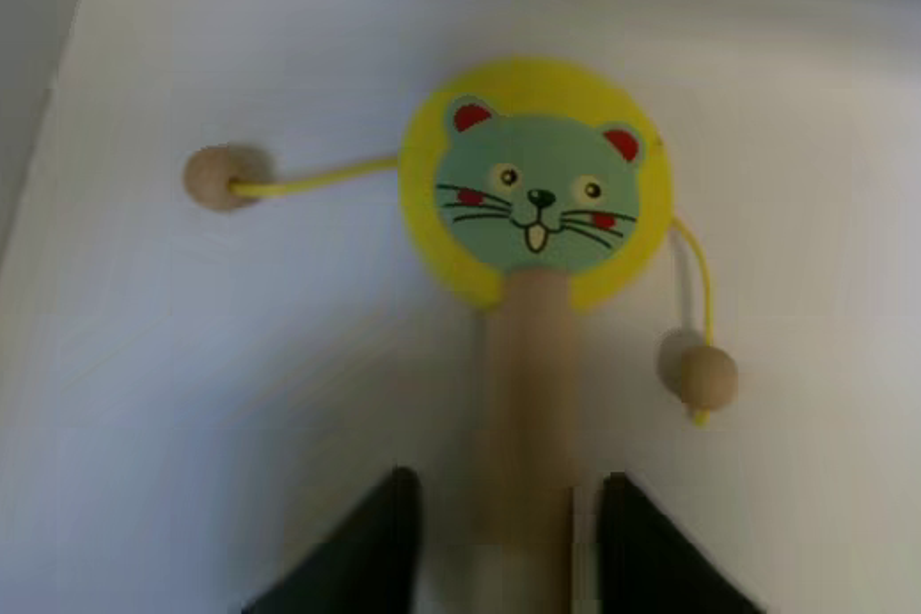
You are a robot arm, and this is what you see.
Question: Shift the hand to face the yellow cat-faced rattle drum near (536, 188): how much over and up or down? Report lengths in cm.
Answer: right 0.4, then up 4.5

Question: Tell me the distance from the viewpoint to the yellow cat-faced rattle drum near (536, 188). Report lengths in cm. Just the number.
Answer: 9.5

